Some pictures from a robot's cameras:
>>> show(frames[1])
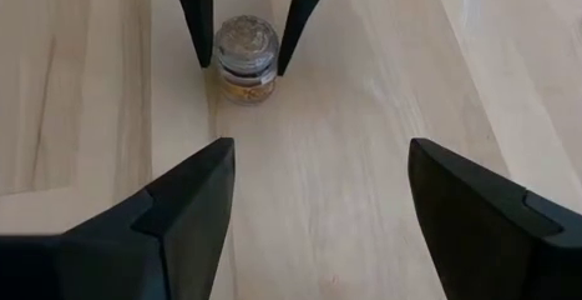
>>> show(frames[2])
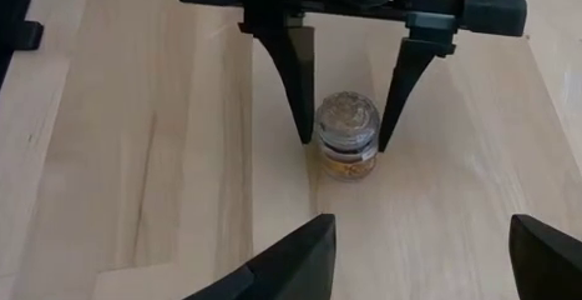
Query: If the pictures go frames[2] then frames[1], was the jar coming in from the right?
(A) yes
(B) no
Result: (A) yes
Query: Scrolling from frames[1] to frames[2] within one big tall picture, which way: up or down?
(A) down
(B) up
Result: (B) up
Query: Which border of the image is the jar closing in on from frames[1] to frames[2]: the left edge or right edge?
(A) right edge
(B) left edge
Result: (A) right edge
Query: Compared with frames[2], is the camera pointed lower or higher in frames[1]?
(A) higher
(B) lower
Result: (B) lower
